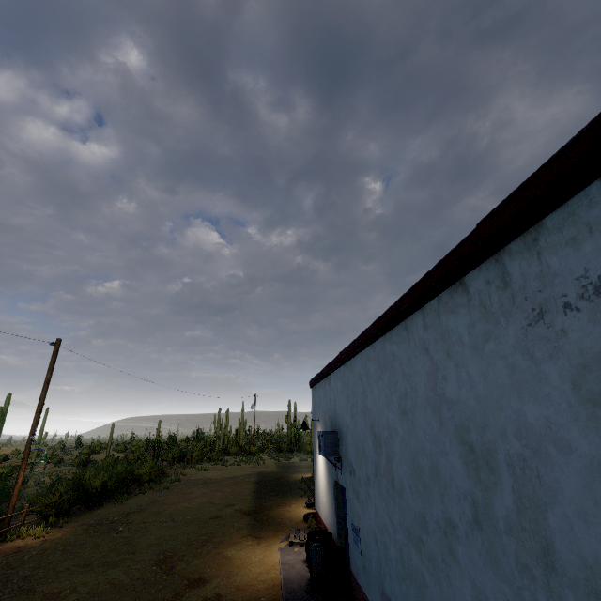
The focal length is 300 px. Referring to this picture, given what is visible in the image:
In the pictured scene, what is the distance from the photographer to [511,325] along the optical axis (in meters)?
2.22

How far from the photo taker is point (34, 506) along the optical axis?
42.7ft

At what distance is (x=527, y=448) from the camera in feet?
6.76

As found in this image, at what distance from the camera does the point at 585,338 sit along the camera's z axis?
1.70 meters

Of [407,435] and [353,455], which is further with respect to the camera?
[353,455]

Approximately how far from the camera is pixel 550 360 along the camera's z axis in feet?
6.25

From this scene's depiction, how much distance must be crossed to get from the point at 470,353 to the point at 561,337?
850 mm

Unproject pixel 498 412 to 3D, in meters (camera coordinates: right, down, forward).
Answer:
(1.53, 0.87, 2.32)

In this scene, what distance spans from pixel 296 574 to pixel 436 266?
869 centimetres

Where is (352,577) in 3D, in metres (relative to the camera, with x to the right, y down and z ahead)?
(1.03, 5.51, 5.96)

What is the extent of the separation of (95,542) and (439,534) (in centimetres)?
1240

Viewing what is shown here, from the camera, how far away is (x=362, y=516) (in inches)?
214

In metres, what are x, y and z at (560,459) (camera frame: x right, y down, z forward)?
(1.58, 0.97, 1.83)

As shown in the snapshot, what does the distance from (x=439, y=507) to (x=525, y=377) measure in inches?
73.9

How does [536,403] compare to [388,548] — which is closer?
[536,403]

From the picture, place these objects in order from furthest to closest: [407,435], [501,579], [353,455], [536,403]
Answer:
[353,455], [407,435], [501,579], [536,403]

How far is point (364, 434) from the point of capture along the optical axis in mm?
5430

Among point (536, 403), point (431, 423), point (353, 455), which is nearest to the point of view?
point (536, 403)

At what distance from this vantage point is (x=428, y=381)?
3332mm

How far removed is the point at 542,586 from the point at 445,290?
2.24 meters

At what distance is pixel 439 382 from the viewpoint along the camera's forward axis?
313 cm

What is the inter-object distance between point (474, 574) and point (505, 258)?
104 inches

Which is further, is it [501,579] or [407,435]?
[407,435]
